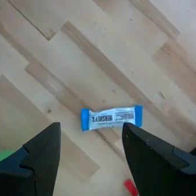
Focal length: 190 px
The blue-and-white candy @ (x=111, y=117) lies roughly 0.176 m from the fingertips.
